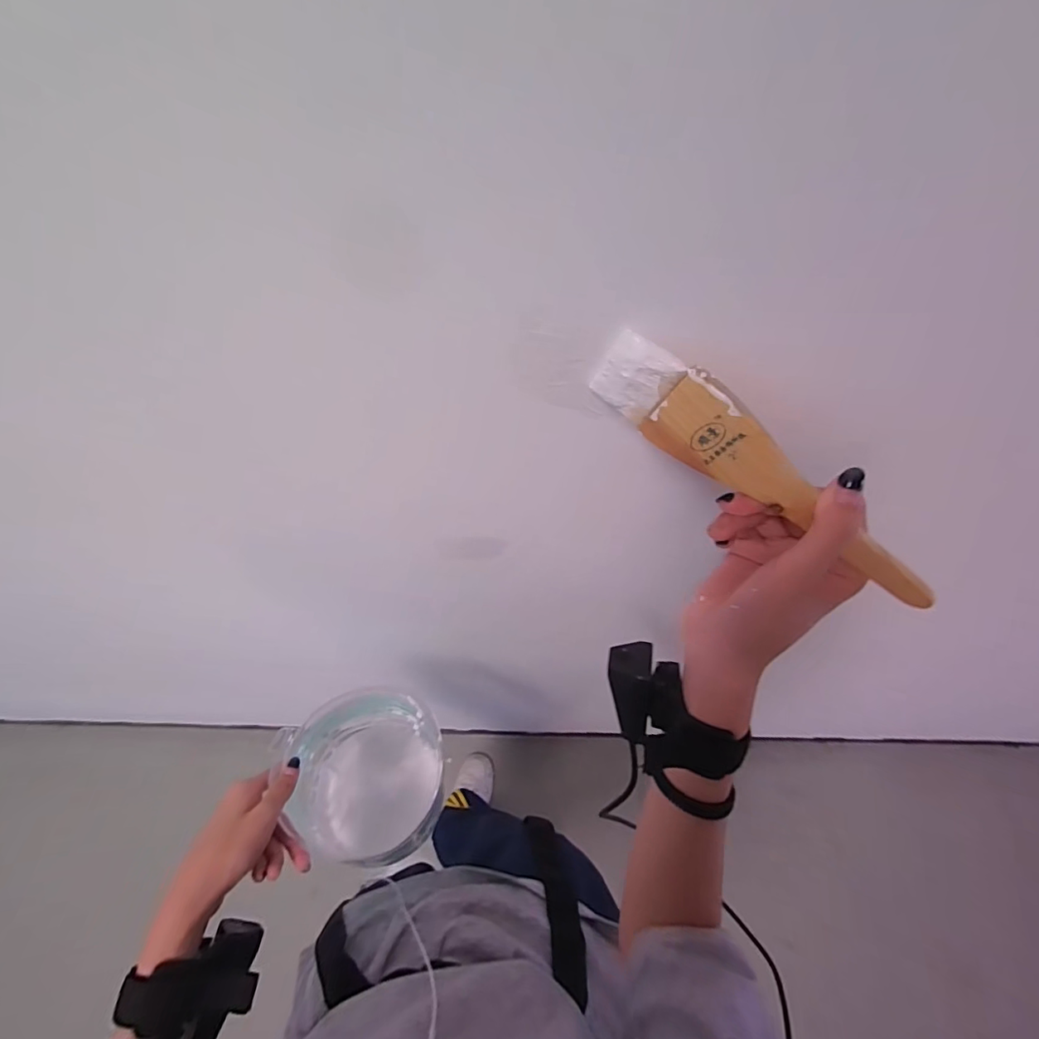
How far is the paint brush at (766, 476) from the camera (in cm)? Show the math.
Edge pixels: (604, 352), (935, 599)
True size across the view ≈ 20.7 cm
Apparent size = √((935 - 604)² + (599 - 352)²) = 413 px
Focal length ≈ 490 px
Distance = focal length × true size / apparent size = 490 × 20.7 / 413 = 24.6 cm
